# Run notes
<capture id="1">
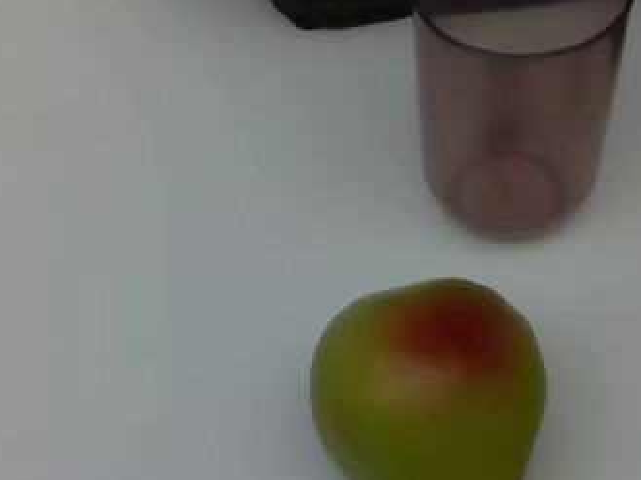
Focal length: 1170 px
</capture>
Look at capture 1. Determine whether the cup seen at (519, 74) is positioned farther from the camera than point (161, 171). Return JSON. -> {"value": false}
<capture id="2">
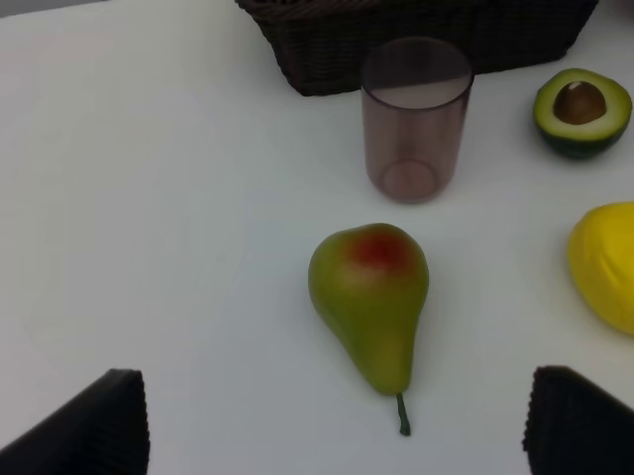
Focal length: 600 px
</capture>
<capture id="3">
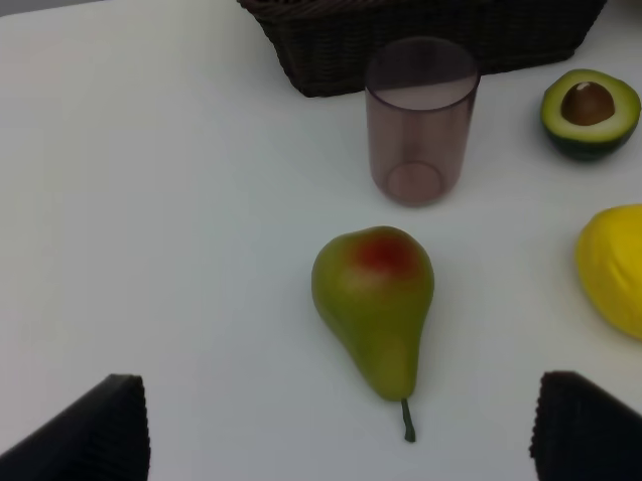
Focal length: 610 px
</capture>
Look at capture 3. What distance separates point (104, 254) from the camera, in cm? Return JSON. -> {"value_cm": 42.3}
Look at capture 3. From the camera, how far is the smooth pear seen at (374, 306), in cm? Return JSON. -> {"value_cm": 33.3}
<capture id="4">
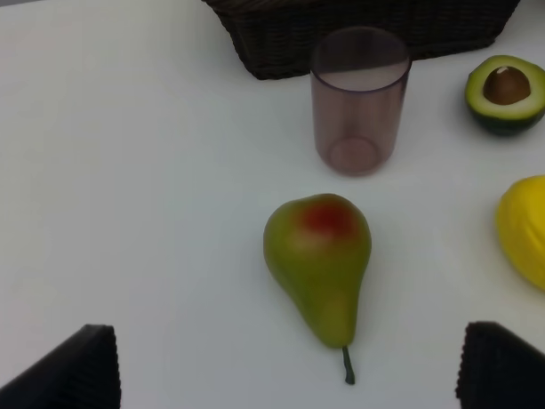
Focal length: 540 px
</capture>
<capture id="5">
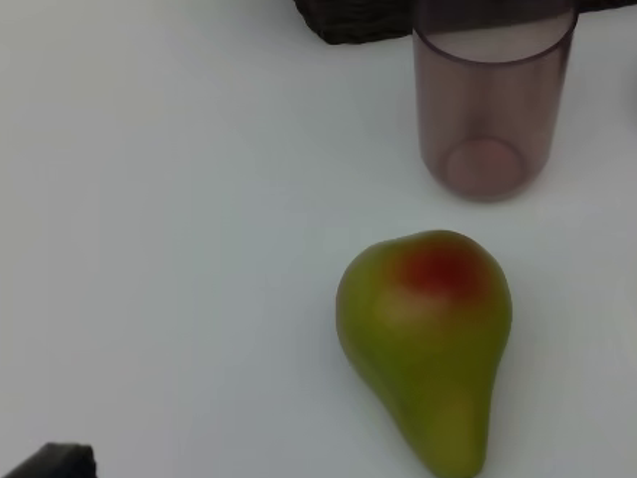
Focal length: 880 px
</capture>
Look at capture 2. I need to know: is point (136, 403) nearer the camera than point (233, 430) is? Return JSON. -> {"value": true}
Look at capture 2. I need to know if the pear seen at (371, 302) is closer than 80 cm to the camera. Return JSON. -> {"value": true}
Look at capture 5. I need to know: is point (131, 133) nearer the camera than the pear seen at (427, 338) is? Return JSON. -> {"value": false}
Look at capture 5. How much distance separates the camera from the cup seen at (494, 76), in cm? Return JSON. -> {"value_cm": 35.2}
